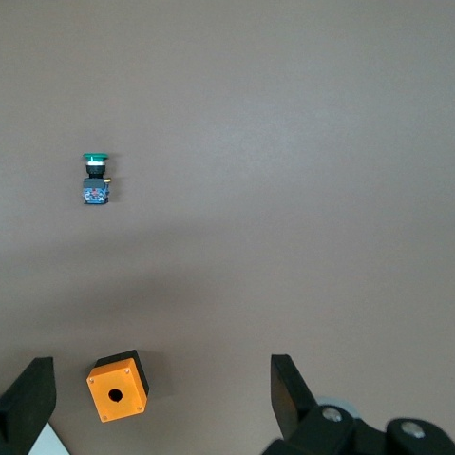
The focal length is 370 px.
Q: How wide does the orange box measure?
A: roughly 8.6 cm
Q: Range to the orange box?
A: roughly 57.5 cm
